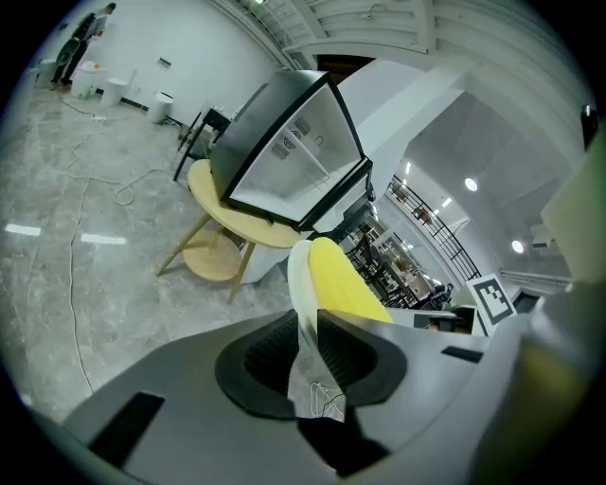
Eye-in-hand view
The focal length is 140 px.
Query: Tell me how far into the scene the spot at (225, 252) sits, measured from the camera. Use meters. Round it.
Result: 0.86
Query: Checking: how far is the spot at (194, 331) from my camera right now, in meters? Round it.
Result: 0.63
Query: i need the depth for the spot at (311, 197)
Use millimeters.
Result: 686
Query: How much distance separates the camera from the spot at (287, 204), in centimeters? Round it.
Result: 74
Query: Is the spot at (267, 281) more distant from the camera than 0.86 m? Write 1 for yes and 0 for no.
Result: 1
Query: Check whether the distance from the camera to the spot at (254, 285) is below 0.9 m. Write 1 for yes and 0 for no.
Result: 0
